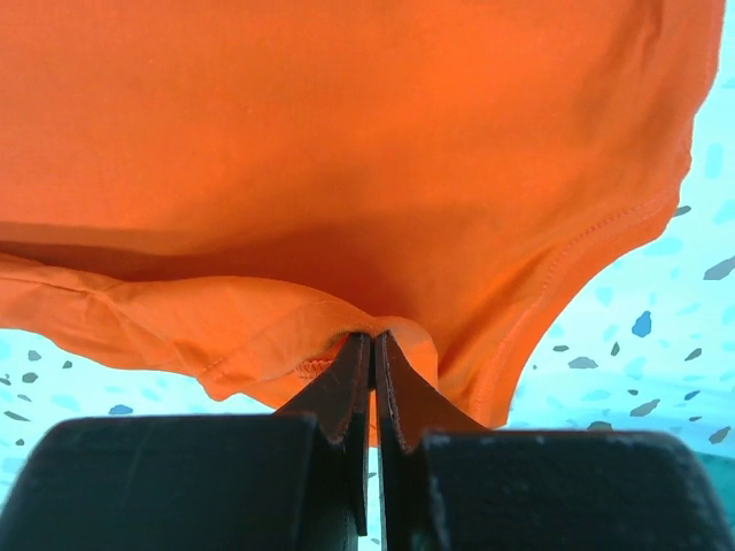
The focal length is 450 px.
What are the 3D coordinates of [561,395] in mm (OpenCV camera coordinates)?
(130, 79, 316)

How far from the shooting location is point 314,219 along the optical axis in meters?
0.237

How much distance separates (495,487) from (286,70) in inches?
8.06

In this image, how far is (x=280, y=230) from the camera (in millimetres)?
241

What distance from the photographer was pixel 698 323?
0.923 ft

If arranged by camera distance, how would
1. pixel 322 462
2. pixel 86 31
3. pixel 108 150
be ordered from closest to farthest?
pixel 322 462 → pixel 86 31 → pixel 108 150

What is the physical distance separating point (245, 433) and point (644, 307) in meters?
0.297

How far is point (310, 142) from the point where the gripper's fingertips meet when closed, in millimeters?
112

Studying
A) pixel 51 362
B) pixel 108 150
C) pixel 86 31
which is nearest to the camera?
pixel 86 31

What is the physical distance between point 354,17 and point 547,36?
82 millimetres

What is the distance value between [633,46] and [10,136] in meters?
0.286

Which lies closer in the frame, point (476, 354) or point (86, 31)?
point (86, 31)

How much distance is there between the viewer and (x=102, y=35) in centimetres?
18.9

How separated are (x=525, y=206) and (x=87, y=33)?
0.701 ft

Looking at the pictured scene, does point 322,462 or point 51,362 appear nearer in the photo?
point 322,462

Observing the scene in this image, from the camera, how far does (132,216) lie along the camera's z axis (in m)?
0.236

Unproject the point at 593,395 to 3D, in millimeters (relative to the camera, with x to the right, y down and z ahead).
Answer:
(153, 80, 317)

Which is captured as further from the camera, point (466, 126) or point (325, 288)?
point (325, 288)

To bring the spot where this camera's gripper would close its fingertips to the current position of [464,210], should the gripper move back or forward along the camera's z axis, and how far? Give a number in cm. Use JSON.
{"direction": "forward", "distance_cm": 8.5}

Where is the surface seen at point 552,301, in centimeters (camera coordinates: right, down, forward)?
(10.1, 1.1, 25.8)

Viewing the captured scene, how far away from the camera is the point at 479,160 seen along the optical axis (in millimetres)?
220

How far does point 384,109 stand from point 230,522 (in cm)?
20.3

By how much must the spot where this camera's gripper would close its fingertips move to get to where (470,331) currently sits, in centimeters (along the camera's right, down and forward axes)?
(5.6, 1.1, 11.7)

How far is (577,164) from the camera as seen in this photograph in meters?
0.220

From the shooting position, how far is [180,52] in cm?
19.3

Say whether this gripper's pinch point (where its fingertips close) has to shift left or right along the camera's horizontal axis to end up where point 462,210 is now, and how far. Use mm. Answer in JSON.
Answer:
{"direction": "right", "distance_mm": 46}

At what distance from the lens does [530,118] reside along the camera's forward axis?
209 mm
